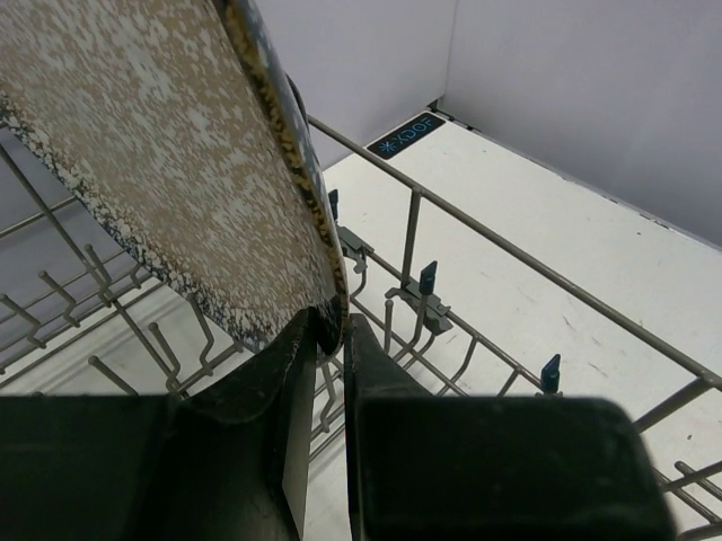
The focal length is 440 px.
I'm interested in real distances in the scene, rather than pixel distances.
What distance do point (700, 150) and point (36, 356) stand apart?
0.607 metres

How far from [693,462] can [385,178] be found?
0.352 metres

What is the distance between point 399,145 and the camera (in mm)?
514

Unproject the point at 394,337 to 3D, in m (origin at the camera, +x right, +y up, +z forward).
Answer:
(0.030, -0.045, 0.320)

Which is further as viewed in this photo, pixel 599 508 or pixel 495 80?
pixel 495 80

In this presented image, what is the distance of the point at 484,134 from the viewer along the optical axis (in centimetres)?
57.6

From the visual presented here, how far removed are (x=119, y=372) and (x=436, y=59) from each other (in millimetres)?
482

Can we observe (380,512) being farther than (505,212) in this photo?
No

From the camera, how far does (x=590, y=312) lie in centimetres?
36.5

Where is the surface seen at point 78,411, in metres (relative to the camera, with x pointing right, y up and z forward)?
(-0.021, -0.010, 0.033)

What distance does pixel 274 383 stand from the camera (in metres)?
0.086

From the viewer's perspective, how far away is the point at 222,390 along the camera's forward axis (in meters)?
0.082

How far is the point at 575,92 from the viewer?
465 millimetres

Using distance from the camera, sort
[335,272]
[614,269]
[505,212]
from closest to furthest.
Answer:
[335,272] < [614,269] < [505,212]

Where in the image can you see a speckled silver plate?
(148,148)

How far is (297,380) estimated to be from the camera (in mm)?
88

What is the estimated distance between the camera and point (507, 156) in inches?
19.71

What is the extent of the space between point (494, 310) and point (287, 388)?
0.314 meters
